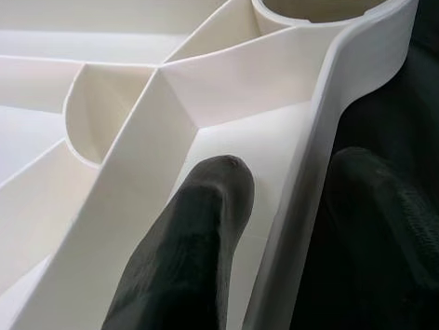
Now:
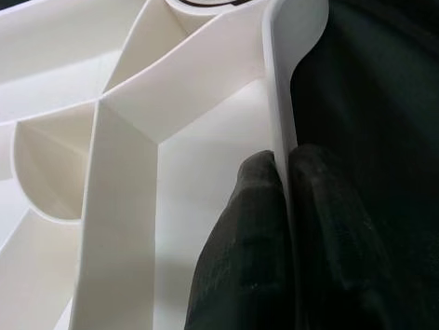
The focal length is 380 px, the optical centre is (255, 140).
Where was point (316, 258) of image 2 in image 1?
on the gripper
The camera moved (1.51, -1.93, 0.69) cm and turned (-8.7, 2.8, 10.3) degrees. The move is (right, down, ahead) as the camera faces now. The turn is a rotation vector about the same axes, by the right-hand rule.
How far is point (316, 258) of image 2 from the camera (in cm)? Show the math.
In image 1: it moves with the camera, so can't triangulate
Depth by eye ≈ 6.1 cm
